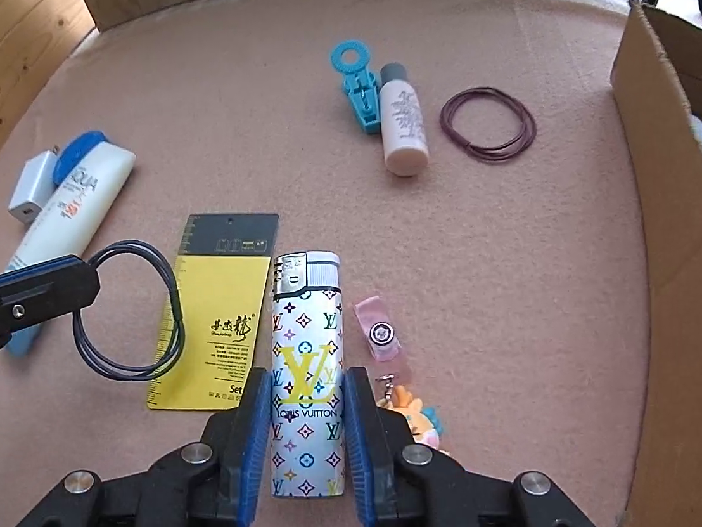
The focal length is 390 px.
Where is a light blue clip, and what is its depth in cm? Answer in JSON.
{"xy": [362, 82], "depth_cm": 18.2}
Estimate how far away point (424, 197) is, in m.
0.169
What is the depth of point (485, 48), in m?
0.201
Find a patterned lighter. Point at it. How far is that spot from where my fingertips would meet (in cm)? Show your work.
Where the fingertips would meet: pixel (309, 385), depth ~ 12.9 cm
Patterned lighter: pixel (305, 283), depth ~ 12.7 cm
Ahead = object depth - fingertip depth = 12.7 - 12.9 = -0.2 cm
Right of the fingertips ~ -0.1 cm
Down from the fingertips ~ -3.5 cm
Total distance = sqrt(ahead**2 + right**2 + down**2) = sqrt((-0.2)**2 + (-0.1)**2 + (-3.5)**2) = 3.5 cm
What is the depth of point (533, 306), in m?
0.138
